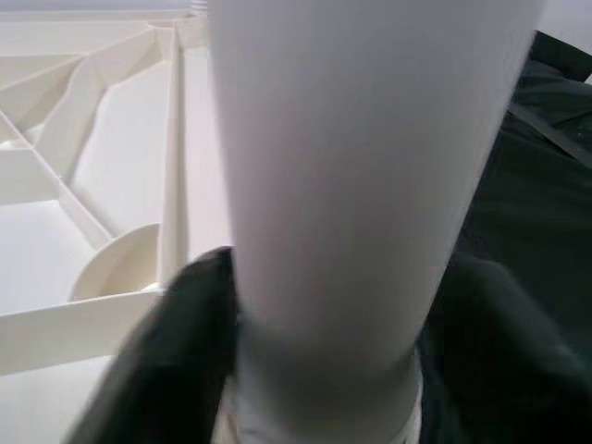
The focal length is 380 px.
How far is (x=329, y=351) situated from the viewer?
0.060m

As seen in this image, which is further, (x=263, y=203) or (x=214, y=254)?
(x=214, y=254)

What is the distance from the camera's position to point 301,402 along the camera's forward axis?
0.068 meters

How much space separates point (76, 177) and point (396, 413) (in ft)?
0.621

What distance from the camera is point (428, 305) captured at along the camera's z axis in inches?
2.43

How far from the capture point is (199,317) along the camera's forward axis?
0.061 meters

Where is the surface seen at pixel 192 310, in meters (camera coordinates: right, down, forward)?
(-0.017, 0.015, 0.061)

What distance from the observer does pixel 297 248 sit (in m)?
0.054

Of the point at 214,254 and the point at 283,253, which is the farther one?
the point at 214,254

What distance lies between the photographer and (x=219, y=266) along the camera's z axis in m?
0.072

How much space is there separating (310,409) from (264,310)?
0.022 meters

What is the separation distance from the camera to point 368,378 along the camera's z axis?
6.4 cm

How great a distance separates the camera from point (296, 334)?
6.1 cm

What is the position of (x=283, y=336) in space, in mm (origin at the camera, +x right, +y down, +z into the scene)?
(-2, 20, 62)

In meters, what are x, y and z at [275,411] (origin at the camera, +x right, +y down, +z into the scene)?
(-0.004, 0.037, 0.071)

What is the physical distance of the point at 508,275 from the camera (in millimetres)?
66

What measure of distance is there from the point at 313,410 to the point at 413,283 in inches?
1.25
